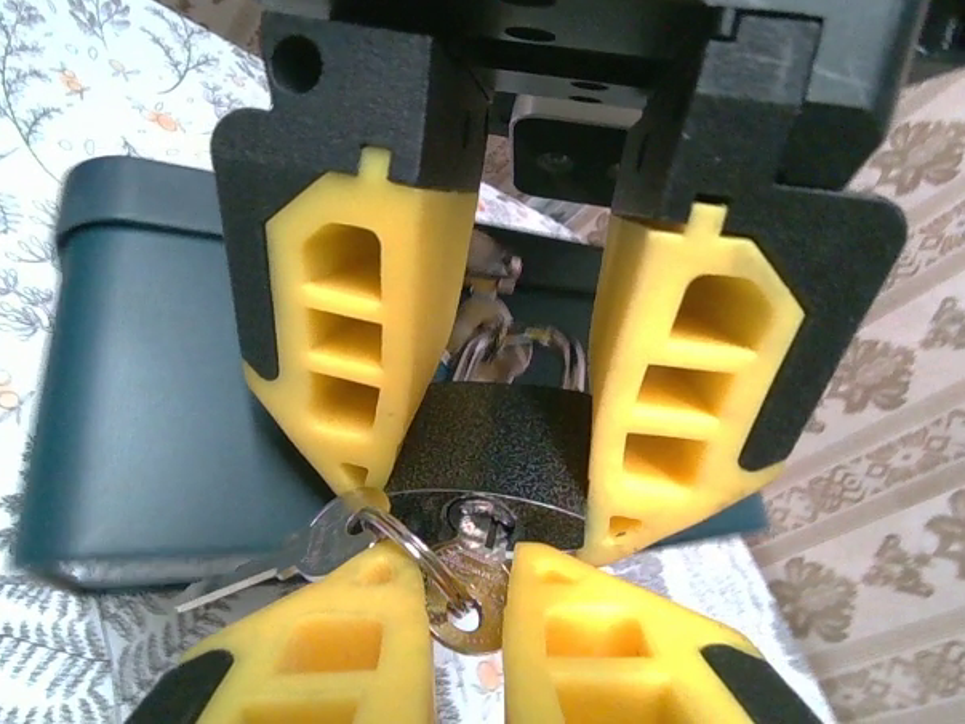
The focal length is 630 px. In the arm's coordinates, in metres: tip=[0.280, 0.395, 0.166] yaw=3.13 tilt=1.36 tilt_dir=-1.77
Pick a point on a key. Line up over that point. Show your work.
Key: pixel (466, 604)
Spot straight below the gripper: (465, 577)
Offset right in the picture ≈ -0.002 m
Offset up in the picture ≈ -0.006 m
Picture right, in the arm's axes = (cos(yaw), sin(yaw)) = (cos(3.13), sin(3.13)) = (-1.000, 0.012)
Picture up, in the arm's axes = (-sin(yaw), cos(yaw)) = (-0.012, -1.000)
Move = offset right * picture right + offset up * picture up = -0.002 * (-1.000, 0.012) + (-0.006) * (-0.012, -1.000) = (0.002, 0.006) m
Goal = tip + move = (0.280, 0.395) + (0.002, 0.006) = (0.282, 0.401) m
Length of the move = sqrt(0.002^2 + 0.006^2) = 0.006 m
Lined up already (within 0.02 m)? 0.006 < 0.02, so yes
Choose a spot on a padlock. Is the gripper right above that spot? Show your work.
Padlock: pixel (493, 436)
Spot straight below the gripper: (465, 577)
Offset right in the picture ≈ -0.005 m (measured parallel to the ground, though from here the point appears right of the landing spot)
Offset up in the picture ≈ 0.017 m
Picture right, in the arm's axes = (cos(yaw), sin(yaw)) = (cos(3.13), sin(3.13)) = (-1.000, 0.012)
Picture up, in the arm's axes = (-sin(yaw), cos(yaw)) = (-0.012, -1.000)
Move = offset right * picture right + offset up * picture up = -0.005 * (-1.000, 0.012) + 0.017 * (-0.012, -1.000) = (0.005, -0.017) m
Goal = tip + move = (0.280, 0.395) + (0.005, -0.017) = (0.285, 0.378) m
Length of the move = sqrt(0.005^2 + (-0.017)^2) = 0.018 m
Lined up (within 0.02 m)? 0.018 < 0.02, so yes
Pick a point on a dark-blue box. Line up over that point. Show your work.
Dark-blue box: pixel (148, 372)
Spot straight below the gripper: (465, 577)
Offset right in the picture ≈ -0.049 m
Offset up in the picture ≈ 0.032 m
Picture right, in the arm's axes = (cos(yaw), sin(yaw)) = (cos(3.13), sin(3.13)) = (-1.000, 0.012)
Picture up, in the arm's axes = (-sin(yaw), cos(yaw)) = (-0.012, -1.000)
Move = offset right * picture right + offset up * picture up = -0.049 * (-1.000, 0.012) + 0.032 * (-0.012, -1.000) = (0.049, -0.033) m
Goal = tip + move = (0.280, 0.395) + (0.049, -0.033) = (0.329, 0.362) m
Length of the move = sqrt(0.049^2 + (-0.033)^2) = 0.059 m
Lined up already (within 0.02 m)? 0.059 >= 0.02, so no
